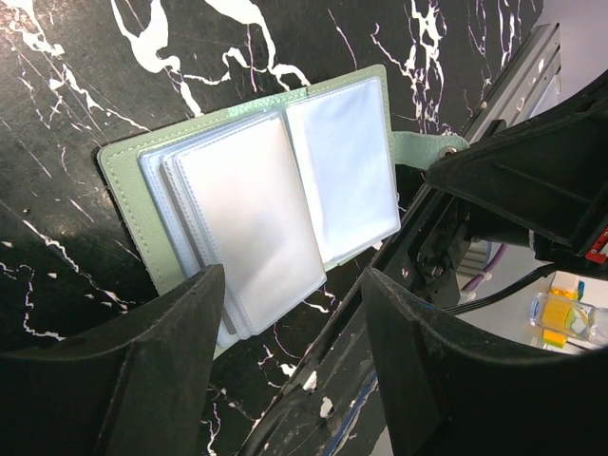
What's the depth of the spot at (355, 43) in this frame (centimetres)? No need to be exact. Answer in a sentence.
Looking through the camera, the spot at (355, 43) is about 22 centimetres away.
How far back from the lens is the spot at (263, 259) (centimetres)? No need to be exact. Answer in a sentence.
In this image, the depth of the spot at (263, 259) is roughly 18 centimetres.
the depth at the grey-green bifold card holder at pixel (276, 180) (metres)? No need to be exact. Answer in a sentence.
The z-distance from the camera to the grey-green bifold card holder at pixel (276, 180) is 0.18 metres.
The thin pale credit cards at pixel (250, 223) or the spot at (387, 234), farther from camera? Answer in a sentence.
Of the thin pale credit cards at pixel (250, 223) and the spot at (387, 234), the one farther from the camera is the spot at (387, 234).
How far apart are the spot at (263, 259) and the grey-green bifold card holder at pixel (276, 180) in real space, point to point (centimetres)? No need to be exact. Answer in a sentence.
Between the spot at (263, 259) and the grey-green bifold card holder at pixel (276, 180), the distance is 4 centimetres.
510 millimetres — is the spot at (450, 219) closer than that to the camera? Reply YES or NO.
YES
